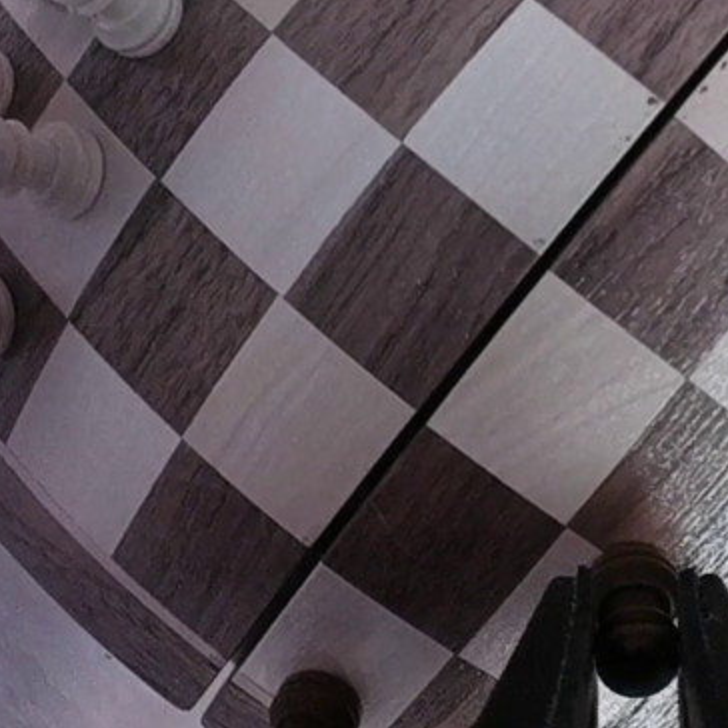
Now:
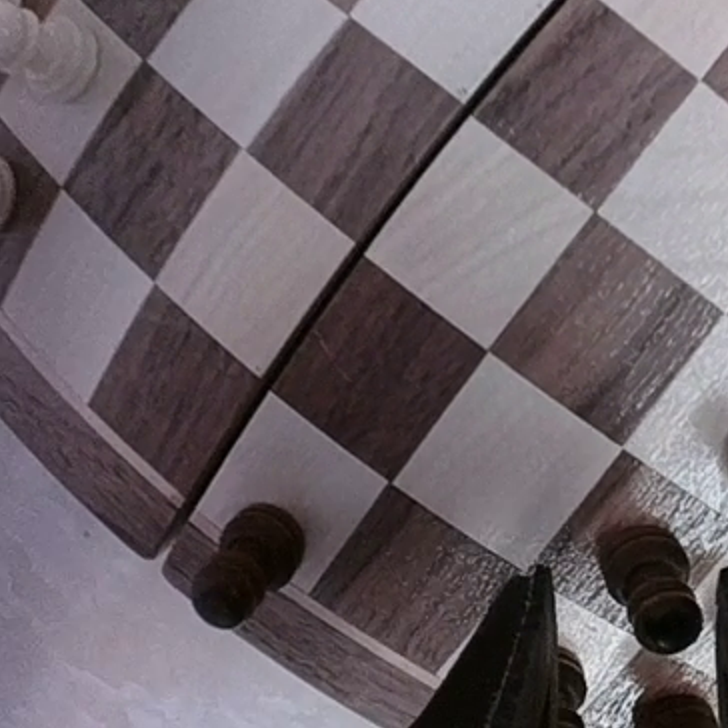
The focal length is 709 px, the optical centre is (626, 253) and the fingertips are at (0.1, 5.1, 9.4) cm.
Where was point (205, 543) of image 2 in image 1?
[251, 703]
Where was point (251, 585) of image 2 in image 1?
out of view
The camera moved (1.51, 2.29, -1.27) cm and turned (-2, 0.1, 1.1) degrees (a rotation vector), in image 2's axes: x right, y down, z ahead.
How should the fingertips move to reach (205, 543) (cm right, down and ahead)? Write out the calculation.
Same point in image 1: (251, 703)
Lens distortion: too large to triangulate
Estimated depth ≈ 11.3 cm
Right of the camera ≈ -8.2 cm
Down from the camera ≈ 5.7 cm
Offset = (right, down, depth) - fingertips = (-8.2, 5.7, 11.3) - (0.1, 5.1, 9.4) = (-8.3, 0.6, 1.9) cm
Between the fingers? no
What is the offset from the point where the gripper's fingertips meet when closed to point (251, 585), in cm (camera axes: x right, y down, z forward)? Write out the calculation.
Same point in image 1: out of view, so can't triangulate
Estimated depth ≈ 9.3 cm
Right of the camera ≈ -6.0 cm
Down from the camera ≈ 5.3 cm
Offset = (right, down, depth) - fingertips = (-6.0, 5.3, 9.3) - (0.1, 5.1, 9.4) = (-6.1, 0.2, -0.1) cm
Between the fingers? no
